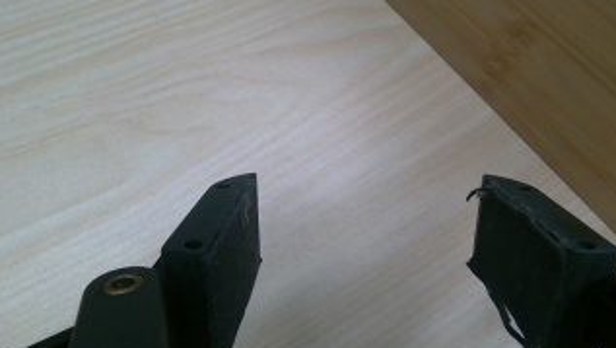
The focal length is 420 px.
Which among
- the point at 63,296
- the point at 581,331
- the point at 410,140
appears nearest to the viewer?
the point at 581,331

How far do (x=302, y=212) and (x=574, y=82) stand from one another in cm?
9.0

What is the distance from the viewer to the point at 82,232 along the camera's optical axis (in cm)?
13.2

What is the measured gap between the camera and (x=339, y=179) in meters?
0.140

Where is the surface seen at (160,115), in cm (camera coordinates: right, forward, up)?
(-5.2, 15.4, 2.1)

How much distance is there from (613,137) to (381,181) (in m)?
0.069

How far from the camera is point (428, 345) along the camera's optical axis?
0.375 ft

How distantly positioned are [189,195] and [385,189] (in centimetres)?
6.4

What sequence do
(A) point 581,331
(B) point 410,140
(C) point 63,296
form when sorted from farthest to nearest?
(B) point 410,140 > (C) point 63,296 > (A) point 581,331

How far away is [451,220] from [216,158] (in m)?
0.080

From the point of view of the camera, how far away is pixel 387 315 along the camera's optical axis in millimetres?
118

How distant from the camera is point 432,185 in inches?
5.48

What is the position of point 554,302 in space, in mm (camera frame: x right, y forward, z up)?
(42, 68, -22)

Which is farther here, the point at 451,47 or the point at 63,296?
the point at 451,47

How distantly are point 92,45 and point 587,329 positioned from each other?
18.3cm

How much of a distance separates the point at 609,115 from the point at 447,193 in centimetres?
5.1

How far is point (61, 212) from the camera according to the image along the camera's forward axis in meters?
0.135

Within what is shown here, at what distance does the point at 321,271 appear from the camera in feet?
0.411

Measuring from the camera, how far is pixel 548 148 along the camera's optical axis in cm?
13.9

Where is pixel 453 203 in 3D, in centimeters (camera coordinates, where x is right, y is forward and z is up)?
(4.8, 13.6, -1.0)

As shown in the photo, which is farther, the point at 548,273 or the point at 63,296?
the point at 63,296

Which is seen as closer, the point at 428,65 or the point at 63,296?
the point at 63,296

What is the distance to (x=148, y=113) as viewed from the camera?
0.154 meters
